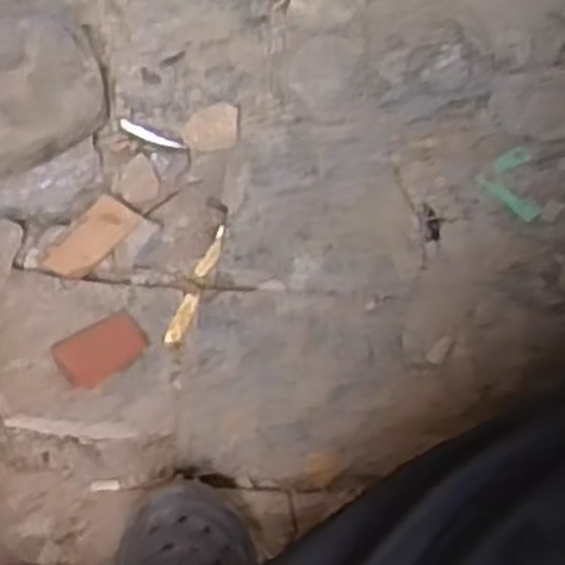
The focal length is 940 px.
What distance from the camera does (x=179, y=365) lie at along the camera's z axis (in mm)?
858

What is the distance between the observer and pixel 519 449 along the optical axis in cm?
42.2

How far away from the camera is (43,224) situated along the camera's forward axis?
0.94 metres

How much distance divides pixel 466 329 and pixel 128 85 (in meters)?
0.44

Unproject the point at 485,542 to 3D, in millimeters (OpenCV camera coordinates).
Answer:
(91, 117, 421)

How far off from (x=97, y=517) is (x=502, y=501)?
45.5 centimetres

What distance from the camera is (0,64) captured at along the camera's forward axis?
866 mm

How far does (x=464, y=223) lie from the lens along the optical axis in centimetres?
90.2

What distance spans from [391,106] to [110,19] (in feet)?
1.06

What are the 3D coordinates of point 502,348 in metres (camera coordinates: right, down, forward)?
(0.196, 0.059, 0.847)

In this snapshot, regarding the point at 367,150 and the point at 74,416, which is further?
the point at 367,150

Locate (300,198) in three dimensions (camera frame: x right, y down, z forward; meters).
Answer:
(0.018, -0.081, 0.919)

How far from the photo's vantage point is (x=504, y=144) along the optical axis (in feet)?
3.08

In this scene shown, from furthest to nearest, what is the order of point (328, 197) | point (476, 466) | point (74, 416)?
point (328, 197)
point (74, 416)
point (476, 466)

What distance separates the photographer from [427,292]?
0.89 metres

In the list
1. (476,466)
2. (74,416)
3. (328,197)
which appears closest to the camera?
(476,466)

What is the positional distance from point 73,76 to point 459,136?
381mm

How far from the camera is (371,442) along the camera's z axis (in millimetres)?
819

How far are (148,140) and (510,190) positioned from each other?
37.4 centimetres

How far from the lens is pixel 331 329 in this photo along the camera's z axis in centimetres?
85.9

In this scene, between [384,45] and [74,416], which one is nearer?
[74,416]

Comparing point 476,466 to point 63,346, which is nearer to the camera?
point 476,466

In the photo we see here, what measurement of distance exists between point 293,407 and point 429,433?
0.394 feet
